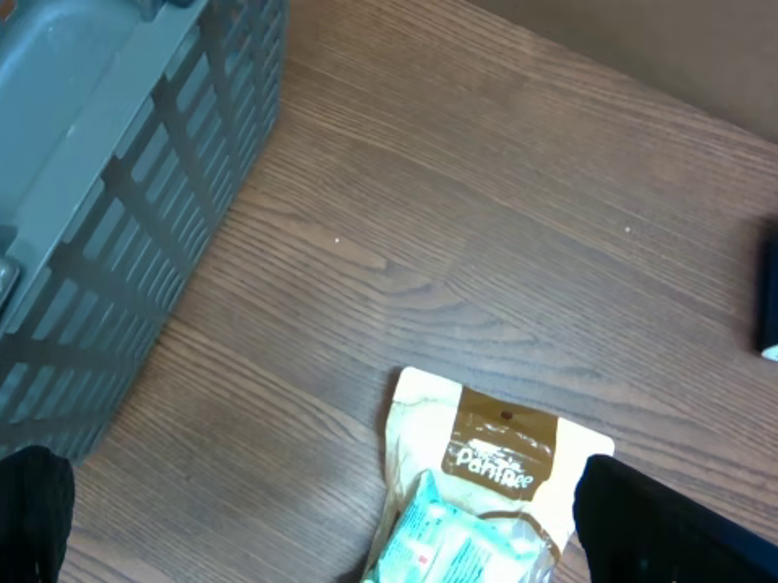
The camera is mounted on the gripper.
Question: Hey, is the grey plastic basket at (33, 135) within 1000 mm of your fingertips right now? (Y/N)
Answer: Y

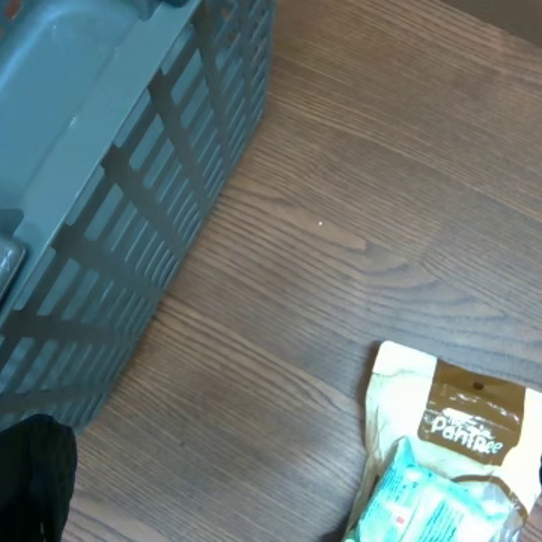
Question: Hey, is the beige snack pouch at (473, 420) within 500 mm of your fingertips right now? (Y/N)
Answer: Y

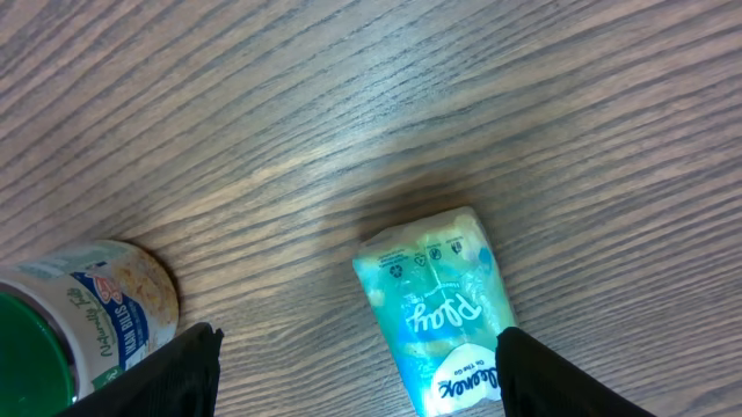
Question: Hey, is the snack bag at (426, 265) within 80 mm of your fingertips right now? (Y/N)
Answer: Y

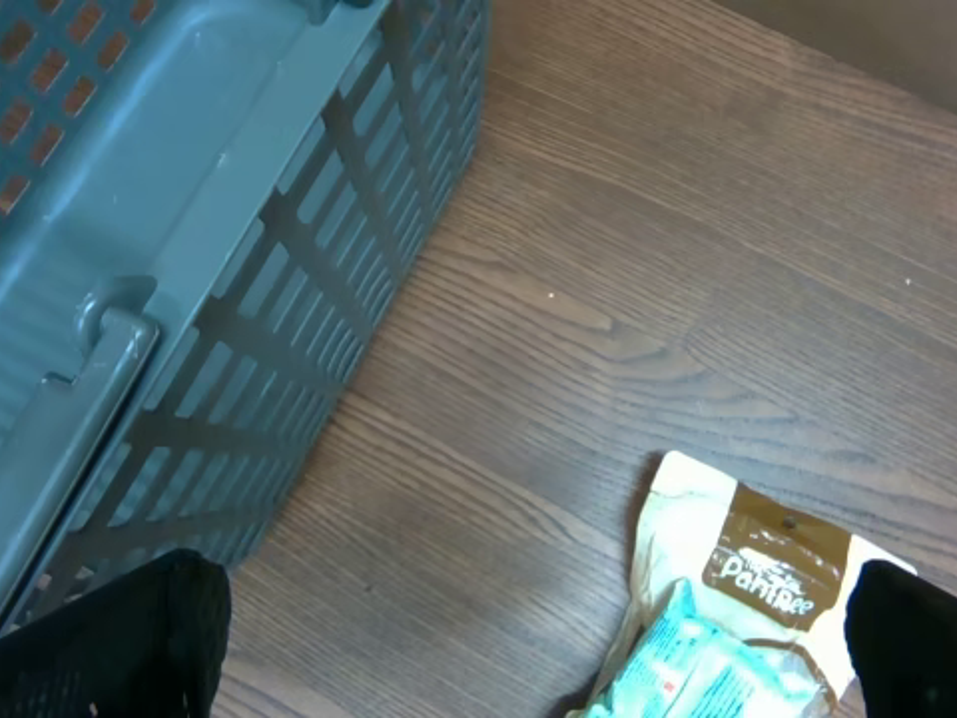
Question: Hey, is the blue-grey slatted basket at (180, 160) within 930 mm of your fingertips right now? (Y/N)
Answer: Y

